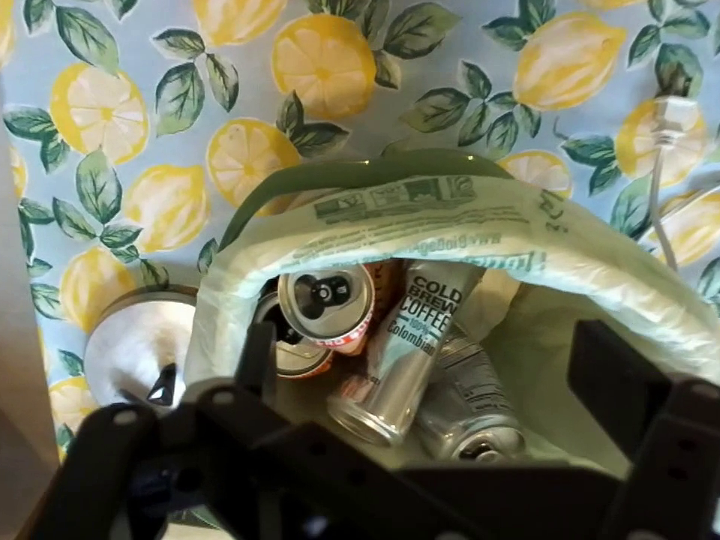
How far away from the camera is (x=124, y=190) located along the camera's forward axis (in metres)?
0.439

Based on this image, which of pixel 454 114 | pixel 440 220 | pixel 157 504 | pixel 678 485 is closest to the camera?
pixel 678 485

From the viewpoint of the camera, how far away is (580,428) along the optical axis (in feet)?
1.207

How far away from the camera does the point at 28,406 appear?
1.344 m

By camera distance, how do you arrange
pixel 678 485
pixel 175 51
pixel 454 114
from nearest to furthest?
1. pixel 678 485
2. pixel 175 51
3. pixel 454 114

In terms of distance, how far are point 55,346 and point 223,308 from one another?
0.316 m

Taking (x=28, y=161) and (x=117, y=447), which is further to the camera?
(x=28, y=161)

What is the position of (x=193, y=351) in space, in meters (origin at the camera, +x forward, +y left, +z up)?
(0.268, 0.083, -0.040)

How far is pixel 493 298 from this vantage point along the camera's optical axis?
18.15 inches

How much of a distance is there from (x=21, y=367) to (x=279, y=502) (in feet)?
4.814

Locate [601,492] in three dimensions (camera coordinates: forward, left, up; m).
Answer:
(0.092, -0.039, -0.036)

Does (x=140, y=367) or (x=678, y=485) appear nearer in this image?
(x=678, y=485)

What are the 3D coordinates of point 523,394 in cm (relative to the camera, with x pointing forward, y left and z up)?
(41.8, -12.1, -9.3)

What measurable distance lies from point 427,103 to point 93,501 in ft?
1.320

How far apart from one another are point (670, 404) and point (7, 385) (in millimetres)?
1548

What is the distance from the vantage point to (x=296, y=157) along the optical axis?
1.457 ft

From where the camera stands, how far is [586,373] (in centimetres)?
15.6

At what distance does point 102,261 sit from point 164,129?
129 mm

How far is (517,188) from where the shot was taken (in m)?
0.285

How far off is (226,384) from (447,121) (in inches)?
14.58

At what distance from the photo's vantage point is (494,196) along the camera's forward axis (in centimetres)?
27.8

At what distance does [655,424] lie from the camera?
0.329 ft

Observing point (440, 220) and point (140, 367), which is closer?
point (440, 220)
